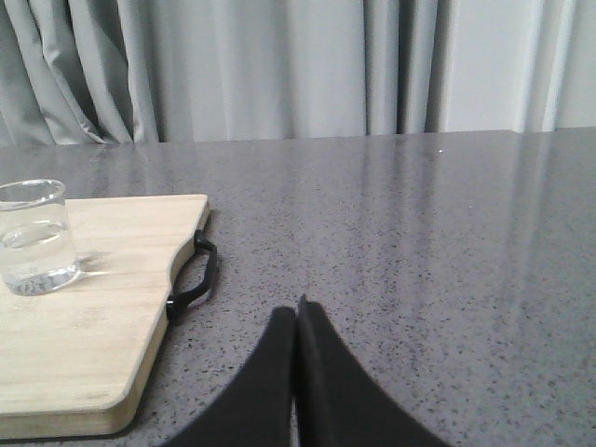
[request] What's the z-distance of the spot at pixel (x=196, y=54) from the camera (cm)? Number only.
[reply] 73.6
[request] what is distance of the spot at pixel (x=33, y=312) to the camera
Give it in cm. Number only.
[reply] 26.8
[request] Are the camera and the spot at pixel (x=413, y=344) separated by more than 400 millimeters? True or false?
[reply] false
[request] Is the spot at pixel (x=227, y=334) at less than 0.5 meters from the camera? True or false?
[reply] true
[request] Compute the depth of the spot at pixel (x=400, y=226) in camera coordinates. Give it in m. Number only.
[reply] 0.414
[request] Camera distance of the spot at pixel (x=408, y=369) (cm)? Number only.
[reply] 24.3
